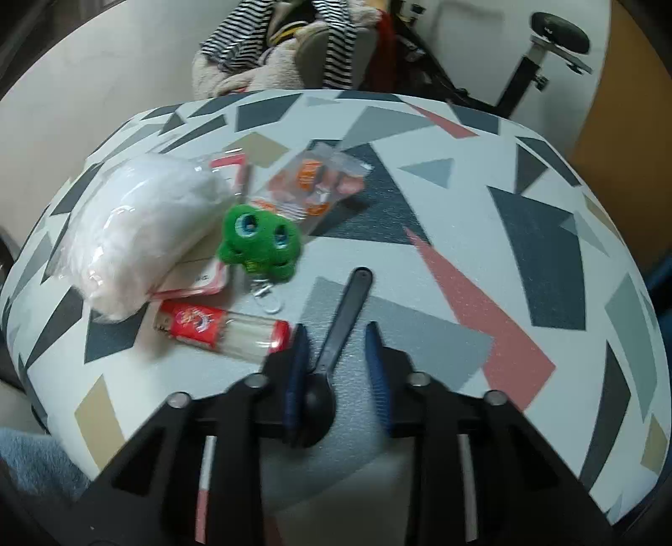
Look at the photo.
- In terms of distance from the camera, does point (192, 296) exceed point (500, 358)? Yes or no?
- Yes.
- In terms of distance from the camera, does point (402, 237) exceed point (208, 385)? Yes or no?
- Yes.
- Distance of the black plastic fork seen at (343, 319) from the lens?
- 13.4 centimeters.
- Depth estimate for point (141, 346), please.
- 12.4 centimeters.
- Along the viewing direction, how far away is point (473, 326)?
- 12.9 centimeters.
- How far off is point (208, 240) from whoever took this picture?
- 14.7 centimeters.
